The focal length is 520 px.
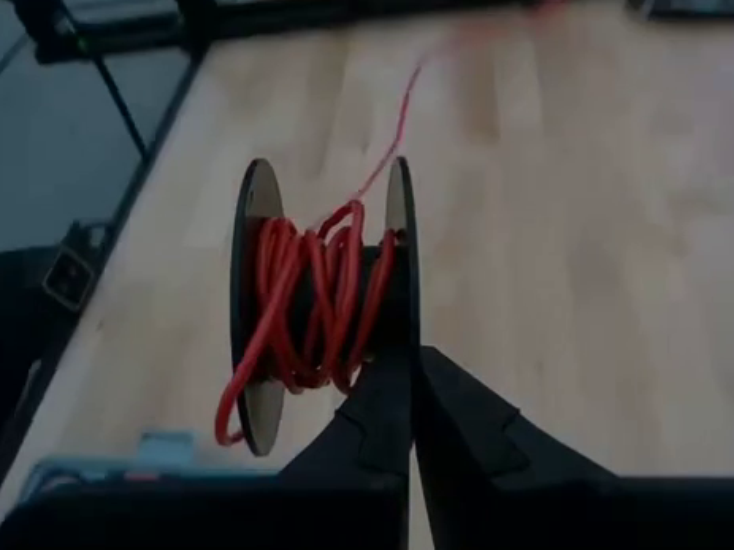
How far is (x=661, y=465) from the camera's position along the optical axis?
1.026 feet

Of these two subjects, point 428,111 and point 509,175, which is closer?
point 509,175

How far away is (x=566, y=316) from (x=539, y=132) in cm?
20.7

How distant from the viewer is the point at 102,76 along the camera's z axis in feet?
2.458

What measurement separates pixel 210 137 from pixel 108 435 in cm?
34.3

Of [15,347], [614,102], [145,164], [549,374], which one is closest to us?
[549,374]

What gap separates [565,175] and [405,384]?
1.412 feet

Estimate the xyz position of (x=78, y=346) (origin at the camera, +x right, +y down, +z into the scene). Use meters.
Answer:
(-0.251, 0.062, 0.444)

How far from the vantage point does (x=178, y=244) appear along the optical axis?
495 mm

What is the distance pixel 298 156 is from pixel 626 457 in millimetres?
400

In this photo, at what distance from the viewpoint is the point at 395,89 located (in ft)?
1.896

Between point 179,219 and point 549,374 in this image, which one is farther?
point 179,219

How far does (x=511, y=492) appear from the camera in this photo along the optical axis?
5.1 cm

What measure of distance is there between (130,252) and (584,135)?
45.0 cm

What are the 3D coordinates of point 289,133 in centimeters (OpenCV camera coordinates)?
(-8.5, -15.5, 56.5)

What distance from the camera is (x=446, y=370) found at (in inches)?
3.44

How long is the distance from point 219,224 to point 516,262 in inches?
11.02

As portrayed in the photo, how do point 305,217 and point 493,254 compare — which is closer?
point 493,254

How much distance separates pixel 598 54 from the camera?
55.2cm

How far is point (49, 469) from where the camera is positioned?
0.359 metres

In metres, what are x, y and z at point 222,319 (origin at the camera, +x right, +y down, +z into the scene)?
(-0.122, 0.037, 0.434)

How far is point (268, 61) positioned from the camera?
0.660m

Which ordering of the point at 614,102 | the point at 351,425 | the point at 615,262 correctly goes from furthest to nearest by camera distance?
the point at 614,102
the point at 615,262
the point at 351,425
